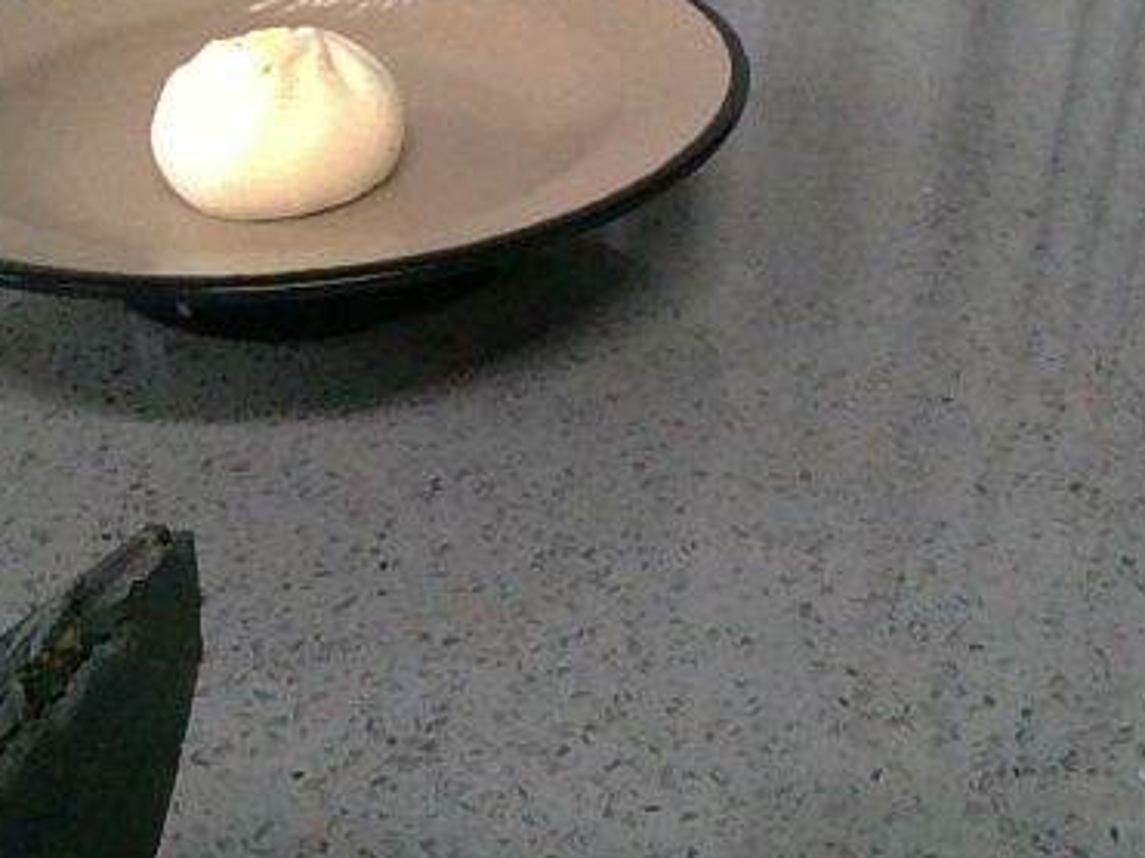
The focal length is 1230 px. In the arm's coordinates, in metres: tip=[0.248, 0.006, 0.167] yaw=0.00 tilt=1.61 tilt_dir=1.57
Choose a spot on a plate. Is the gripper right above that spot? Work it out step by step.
Plate: pixel (566, 81)
Going straight down, the gripper lands: below the image
Offset right in the image ≈ -0.010 m
Offset up in the image ≈ 0.253 m
Image right, in the arm's axes = (cos(yaw), sin(yaw)) = (cos(0.00), sin(0.00)) = (1.000, 0.000)
Image up, in the arm's axes = (-sin(yaw), cos(yaw)) = (0.000, 1.000)
Move = offset right * image right + offset up * image up = -0.010 * (1.000, 0.000) + 0.253 * (0.000, 1.000) = (-0.010, 0.253) m
Goal = tip + move = (0.248, 0.006) + (-0.010, 0.253) = (0.238, 0.259) m
Distance to move = sqrt((-0.010)^2 + 0.253^2) = 0.253 m
Lined up (within 0.02 m)? 0.253 >= 0.02, so no
